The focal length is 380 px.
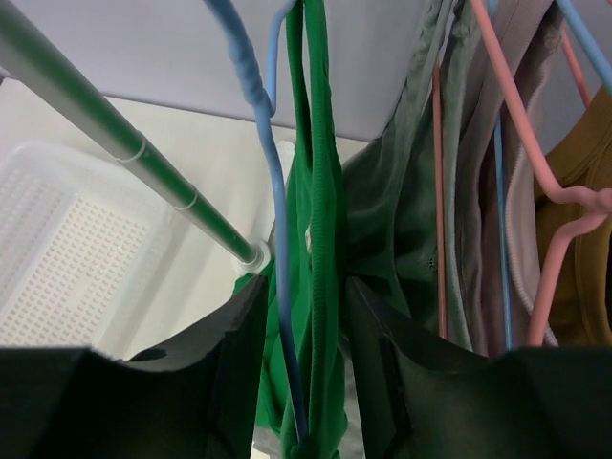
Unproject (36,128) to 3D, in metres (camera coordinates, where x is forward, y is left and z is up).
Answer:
(0.644, 0.476, 0.183)

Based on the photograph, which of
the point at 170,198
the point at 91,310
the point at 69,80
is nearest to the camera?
the point at 69,80

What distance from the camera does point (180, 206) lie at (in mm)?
284

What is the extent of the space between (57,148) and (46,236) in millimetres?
153

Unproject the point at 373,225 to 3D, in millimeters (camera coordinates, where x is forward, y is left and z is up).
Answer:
(327, -55, 7)

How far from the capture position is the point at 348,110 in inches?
20.03

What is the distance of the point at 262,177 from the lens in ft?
1.879

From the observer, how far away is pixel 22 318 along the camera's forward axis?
1.780 feet

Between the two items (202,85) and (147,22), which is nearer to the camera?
(147,22)

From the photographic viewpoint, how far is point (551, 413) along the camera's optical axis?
0.030 m

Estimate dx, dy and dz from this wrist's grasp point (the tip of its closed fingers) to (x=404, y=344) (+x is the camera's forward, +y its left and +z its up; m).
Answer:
(-0.070, -0.022, -0.004)

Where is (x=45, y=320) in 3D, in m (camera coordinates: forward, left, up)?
(0.539, 0.385, -0.127)

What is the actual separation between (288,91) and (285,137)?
0.091 meters

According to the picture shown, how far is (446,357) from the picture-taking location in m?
0.070

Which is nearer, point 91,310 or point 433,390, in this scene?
point 433,390

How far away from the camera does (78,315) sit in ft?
1.757

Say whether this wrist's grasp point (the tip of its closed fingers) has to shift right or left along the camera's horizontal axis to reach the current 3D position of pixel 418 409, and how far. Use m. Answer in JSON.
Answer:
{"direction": "right", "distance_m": 0.017}

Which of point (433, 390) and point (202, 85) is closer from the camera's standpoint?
point (433, 390)

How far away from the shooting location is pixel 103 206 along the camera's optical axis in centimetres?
57.7

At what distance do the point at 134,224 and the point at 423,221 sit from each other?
18.23 inches

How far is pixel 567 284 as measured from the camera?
0.257m

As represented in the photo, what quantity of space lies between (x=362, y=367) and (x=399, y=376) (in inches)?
1.70

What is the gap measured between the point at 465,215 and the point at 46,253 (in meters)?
0.602

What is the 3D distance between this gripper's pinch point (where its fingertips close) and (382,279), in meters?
0.176

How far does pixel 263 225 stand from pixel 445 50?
14.50 inches

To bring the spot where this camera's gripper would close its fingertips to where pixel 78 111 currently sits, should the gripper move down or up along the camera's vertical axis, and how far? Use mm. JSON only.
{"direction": "up", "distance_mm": 75}

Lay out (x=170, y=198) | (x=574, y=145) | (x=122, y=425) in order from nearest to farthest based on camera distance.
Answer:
(x=122, y=425) < (x=574, y=145) < (x=170, y=198)
